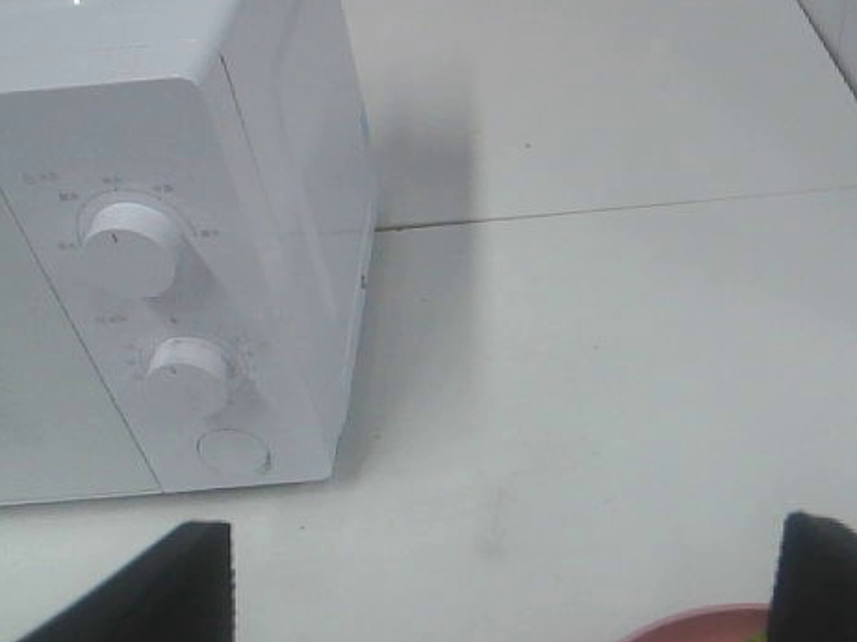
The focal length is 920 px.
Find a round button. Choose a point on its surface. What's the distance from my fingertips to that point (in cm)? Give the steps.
Where the fingertips would meet: at (504, 585), depth ≈ 12.0 cm
Round button: at (134, 242), depth ≈ 36.8 cm
Ahead = object depth - fingertip depth = 36.8 - 12.0 = 24.8 cm
Right of the fingertips ≈ -14.6 cm
Down from the fingertips ≈ -7.2 cm
Total distance = √(ahead² + right² + down²) = √(24.8² + (-14.6)² + (-7.2)²) = 29.7 cm
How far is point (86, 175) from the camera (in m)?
0.366
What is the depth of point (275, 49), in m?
0.445
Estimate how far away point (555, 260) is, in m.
0.642
